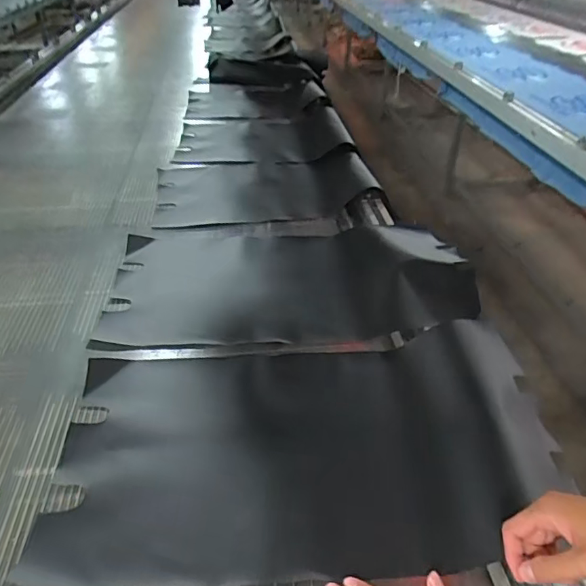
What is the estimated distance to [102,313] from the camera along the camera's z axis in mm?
879

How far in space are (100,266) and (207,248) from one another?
22.1 centimetres

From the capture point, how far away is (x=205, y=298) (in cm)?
91.3

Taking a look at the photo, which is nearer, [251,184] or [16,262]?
[16,262]

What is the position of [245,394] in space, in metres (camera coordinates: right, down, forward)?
(-0.071, 0.152, 0.736)

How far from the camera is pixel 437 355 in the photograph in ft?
2.552

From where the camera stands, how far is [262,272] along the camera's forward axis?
3.175 feet

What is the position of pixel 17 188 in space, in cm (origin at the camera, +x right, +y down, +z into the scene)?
(-72.9, -27.7, 129.7)

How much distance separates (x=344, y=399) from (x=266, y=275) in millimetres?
320

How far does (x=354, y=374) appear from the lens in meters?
0.767

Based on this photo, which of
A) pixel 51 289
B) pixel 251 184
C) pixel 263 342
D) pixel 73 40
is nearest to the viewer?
pixel 263 342

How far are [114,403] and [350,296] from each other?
0.431 m

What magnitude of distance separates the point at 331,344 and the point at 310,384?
0.324ft

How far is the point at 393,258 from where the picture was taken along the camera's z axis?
92.7 cm

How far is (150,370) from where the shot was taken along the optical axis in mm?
777

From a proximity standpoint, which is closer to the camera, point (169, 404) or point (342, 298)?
point (169, 404)

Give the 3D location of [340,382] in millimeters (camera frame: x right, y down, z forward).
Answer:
(74, 137, 754)

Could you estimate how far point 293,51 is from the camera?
7.059ft

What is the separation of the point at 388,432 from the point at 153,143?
3.788 ft

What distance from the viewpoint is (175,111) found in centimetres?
174.1

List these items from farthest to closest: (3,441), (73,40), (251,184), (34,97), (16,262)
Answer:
1. (73,40)
2. (34,97)
3. (251,184)
4. (16,262)
5. (3,441)

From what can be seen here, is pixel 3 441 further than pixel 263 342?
No

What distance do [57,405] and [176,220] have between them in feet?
1.854
